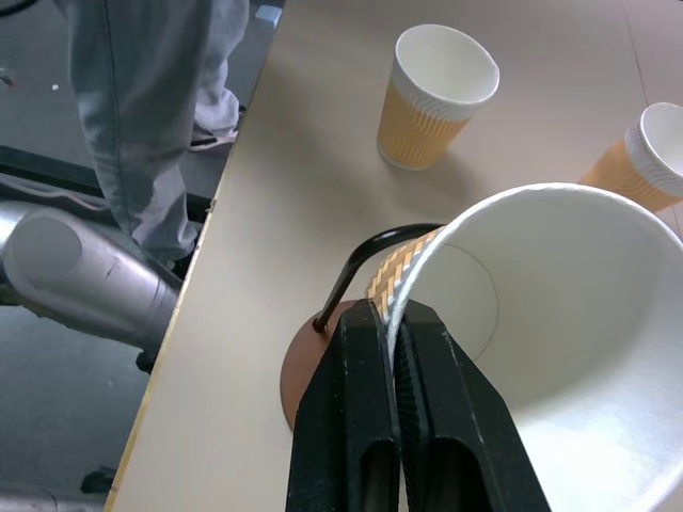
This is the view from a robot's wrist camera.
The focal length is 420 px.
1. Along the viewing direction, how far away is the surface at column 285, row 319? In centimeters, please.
The camera is 26.6 centimeters from the surface at column 285, row 319.
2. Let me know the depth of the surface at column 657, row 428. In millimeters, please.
That's 101 millimeters.
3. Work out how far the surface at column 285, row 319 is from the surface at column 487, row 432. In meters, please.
Best guess: 0.213 meters.
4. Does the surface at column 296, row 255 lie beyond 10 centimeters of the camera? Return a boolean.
True
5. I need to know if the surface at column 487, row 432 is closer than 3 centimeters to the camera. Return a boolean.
False
